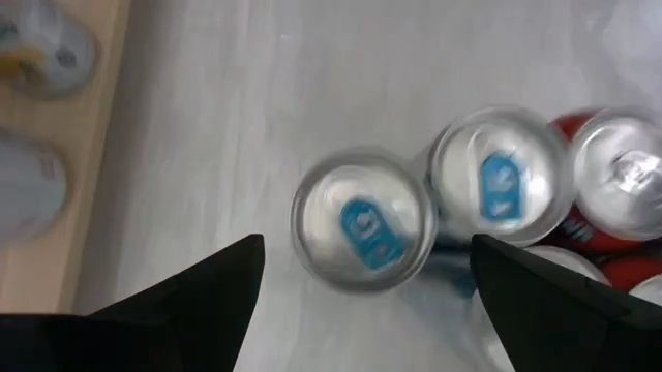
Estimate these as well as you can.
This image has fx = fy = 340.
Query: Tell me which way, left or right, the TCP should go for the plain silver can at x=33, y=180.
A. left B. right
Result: A
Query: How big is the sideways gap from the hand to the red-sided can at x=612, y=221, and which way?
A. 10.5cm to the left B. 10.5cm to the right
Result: B
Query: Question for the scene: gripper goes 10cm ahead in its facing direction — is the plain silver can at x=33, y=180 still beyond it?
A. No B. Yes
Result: A
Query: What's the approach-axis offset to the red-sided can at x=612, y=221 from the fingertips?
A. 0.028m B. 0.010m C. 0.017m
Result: A
